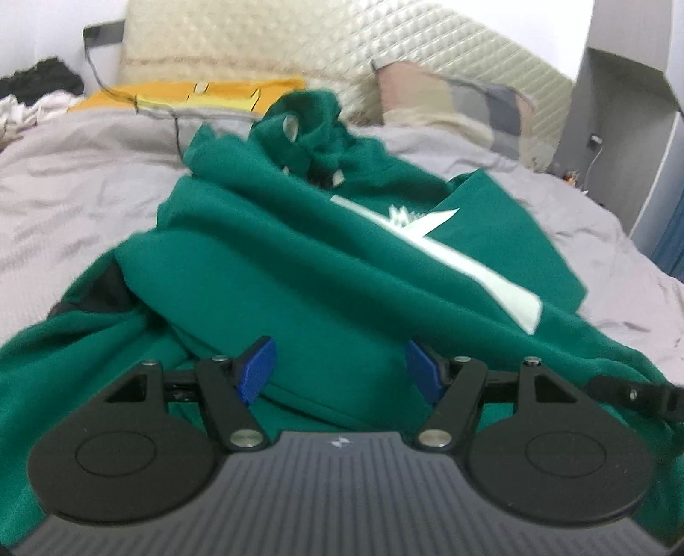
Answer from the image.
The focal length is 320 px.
Seen from the camera, of point (350, 103) and point (325, 154) the further one is point (350, 103).
The depth of point (226, 363) is 10 centimetres.
Point (501, 37) lies at roughly 91 centimetres from the camera.
Taking depth into account, point (350, 103) and point (325, 154) are 67 centimetres apart.
Point (453, 197) lies at roughly 44 centimetres from the camera.
